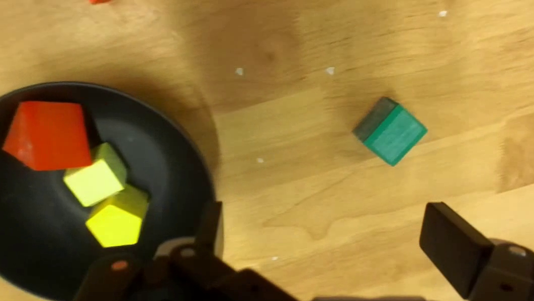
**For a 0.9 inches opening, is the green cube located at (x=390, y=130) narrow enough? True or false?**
false

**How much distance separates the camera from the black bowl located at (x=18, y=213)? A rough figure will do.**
11 inches from the camera.

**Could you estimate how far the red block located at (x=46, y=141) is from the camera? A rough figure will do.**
It's 10 inches away.

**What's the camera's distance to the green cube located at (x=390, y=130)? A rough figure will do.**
Roughly 12 inches from the viewpoint.

